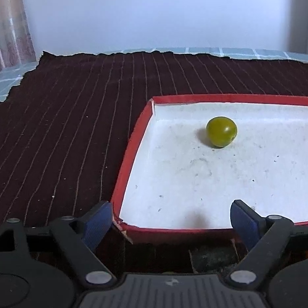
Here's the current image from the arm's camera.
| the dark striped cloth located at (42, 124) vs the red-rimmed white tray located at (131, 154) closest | the red-rimmed white tray |
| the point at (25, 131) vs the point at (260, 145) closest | the point at (260, 145) |
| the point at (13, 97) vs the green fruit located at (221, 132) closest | the green fruit located at (221, 132) |
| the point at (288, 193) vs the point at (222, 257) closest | the point at (222, 257) |
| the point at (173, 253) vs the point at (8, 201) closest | the point at (173, 253) |
